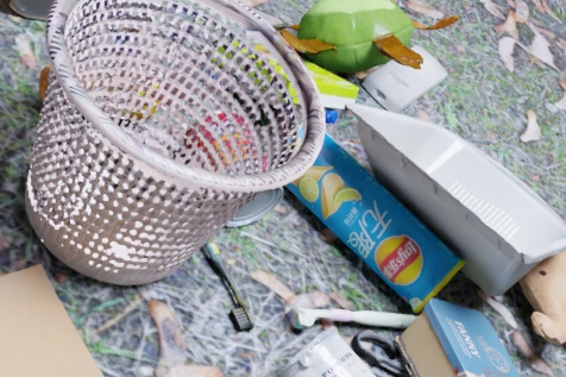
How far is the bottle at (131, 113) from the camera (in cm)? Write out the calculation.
Opposite edges: (38, 84), (160, 103)
Actual size across the view ≈ 11.2 cm
Apparent size = sqrt((160 - 38)^2 + (103 - 84)^2) = 123 px
Focal length ≈ 1090 px
Distance = focal length * actual size / apparent size = 1090 * 11.2 / 123 = 99.3 cm
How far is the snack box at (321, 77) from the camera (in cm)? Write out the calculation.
Opposite edges: (251, 50), (357, 94)
Actual size across the view ≈ 11.8 cm
Apparent size = sqrt((357 - 251)^2 + (94 - 50)^2) = 115 px
Distance = focal length * actual size / apparent size = 1090 * 11.8 / 115 = 111.8 cm
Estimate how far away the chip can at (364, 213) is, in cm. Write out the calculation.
Opposite edges: (308, 168), (440, 292)
Actual size across the view ≈ 17.8 cm
Apparent size = sqrt((440 - 308)^2 + (292 - 168)^2) = 181 px
Distance = focal length * actual size / apparent size = 1090 * 17.8 / 181 = 107.2 cm
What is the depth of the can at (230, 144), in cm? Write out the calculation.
Opposite edges: (210, 114), (261, 219)
Actual size across the view ≈ 10.9 cm
Apparent size = sqrt((261 - 210)^2 + (219 - 114)^2) = 117 px
Distance = focal length * actual size / apparent size = 1090 * 10.9 / 117 = 101.5 cm
